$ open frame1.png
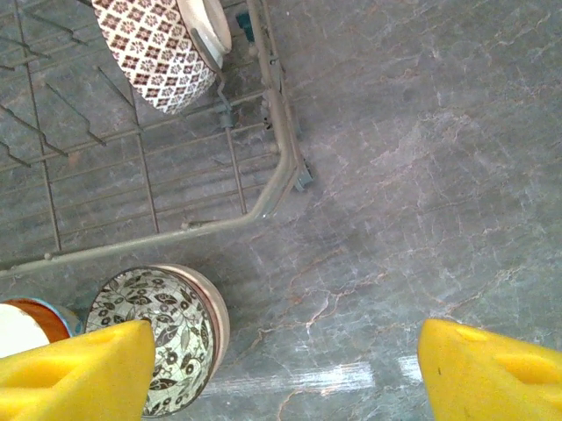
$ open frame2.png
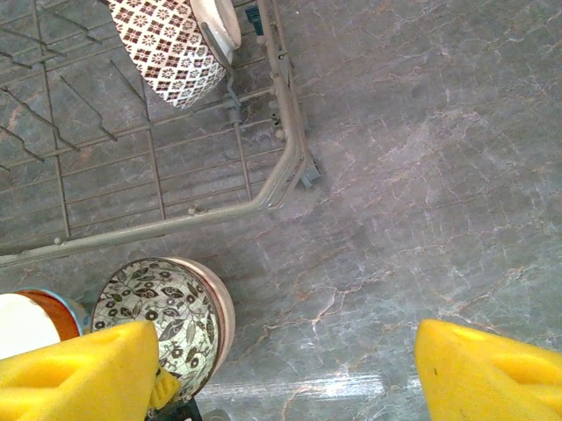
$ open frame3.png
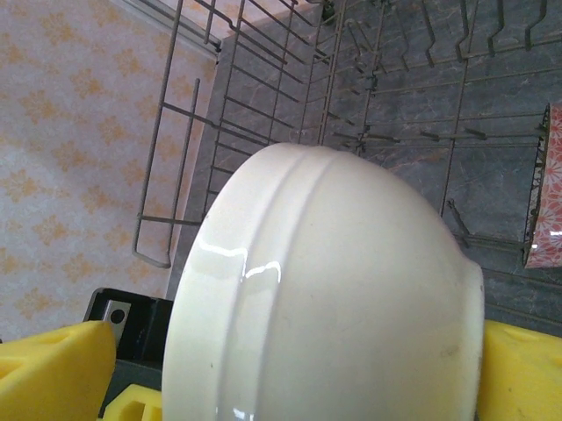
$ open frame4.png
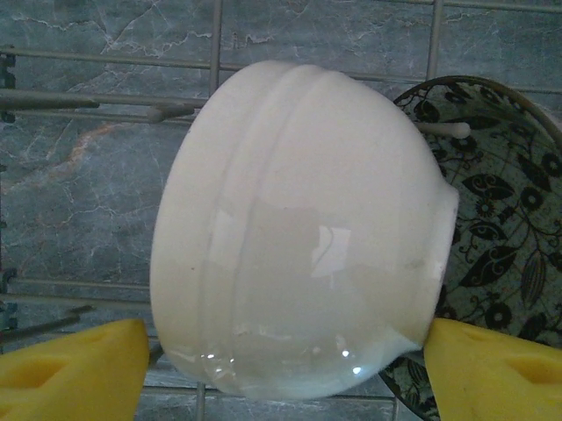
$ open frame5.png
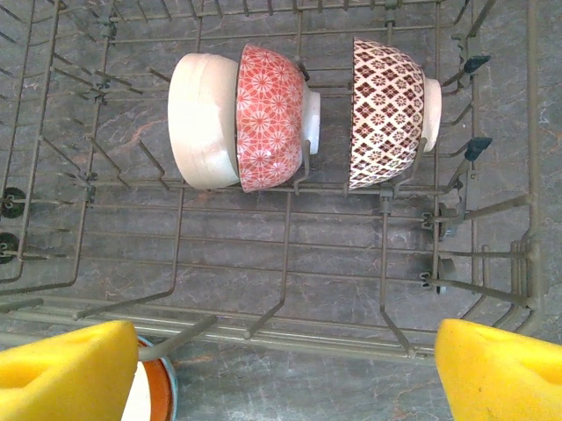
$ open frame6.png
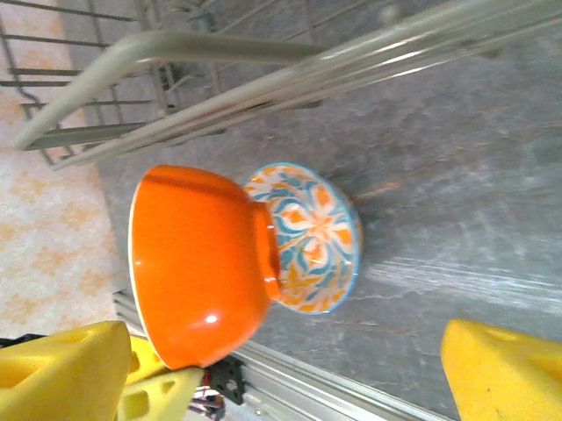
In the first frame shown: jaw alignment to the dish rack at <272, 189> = left: 0.7 cm, up: 0.2 cm
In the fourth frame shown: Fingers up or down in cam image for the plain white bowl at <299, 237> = up
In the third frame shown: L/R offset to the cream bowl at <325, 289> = right: 0.8 cm
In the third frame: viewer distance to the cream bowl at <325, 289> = 6.8 cm
